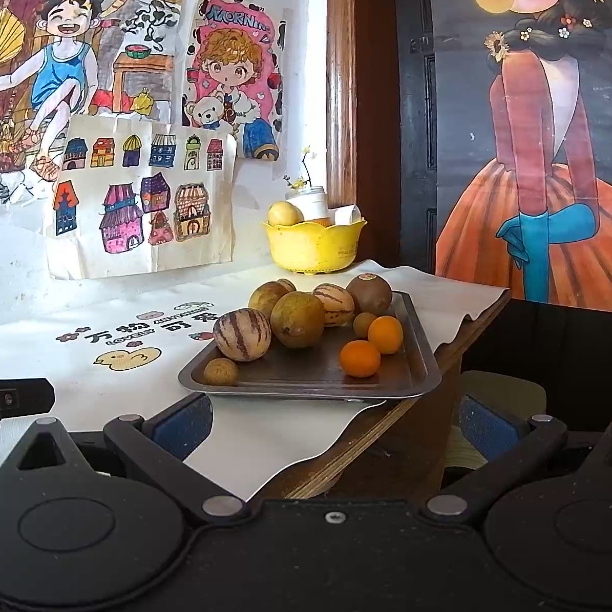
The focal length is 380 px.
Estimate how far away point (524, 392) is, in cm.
77.3
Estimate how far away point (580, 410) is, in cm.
85.6
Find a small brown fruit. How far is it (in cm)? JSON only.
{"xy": [222, 373], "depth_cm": 28.5}
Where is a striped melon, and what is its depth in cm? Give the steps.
Pixel: (242, 335)
Edges: (216, 344), (270, 327)
Apparent span = sqrt((270 - 216)^2 + (344 - 327)^2) = 57 px
Physical span: about 5.1 cm
Distance = focal length * physical span / apparent span = 380 * 5.1 / 57 = 34.0 cm
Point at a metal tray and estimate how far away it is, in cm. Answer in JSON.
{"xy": [414, 360], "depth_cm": 31.9}
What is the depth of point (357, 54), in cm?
74.3
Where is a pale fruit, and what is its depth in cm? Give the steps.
Pixel: (284, 214)
Edges: (267, 214), (302, 213)
Apparent span = sqrt((302 - 267)^2 + (214 - 213)^2) = 35 px
Physical span: about 6.3 cm
Distance = focal length * physical span / apparent span = 380 * 6.3 / 35 = 68.4 cm
